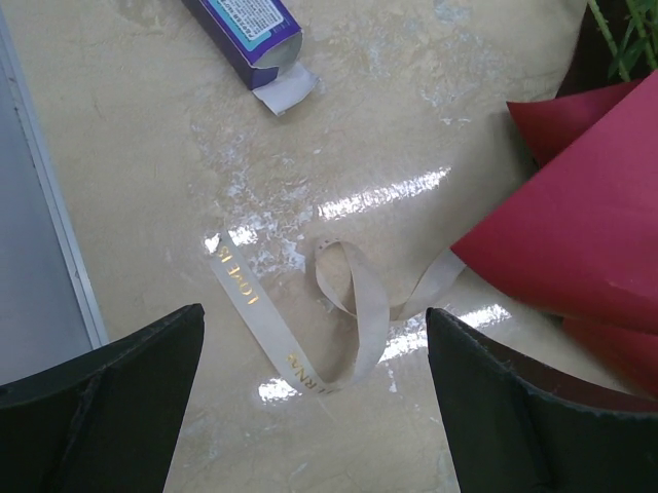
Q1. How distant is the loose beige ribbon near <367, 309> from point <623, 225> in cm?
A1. 17.0

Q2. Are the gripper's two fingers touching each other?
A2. No, they're apart

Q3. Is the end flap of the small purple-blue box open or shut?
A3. It's open

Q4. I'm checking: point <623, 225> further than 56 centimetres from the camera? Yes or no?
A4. No.

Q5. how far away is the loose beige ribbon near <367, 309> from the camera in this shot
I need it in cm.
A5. 30.1

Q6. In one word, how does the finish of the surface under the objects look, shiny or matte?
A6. Shiny

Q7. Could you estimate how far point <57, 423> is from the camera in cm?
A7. 6.9

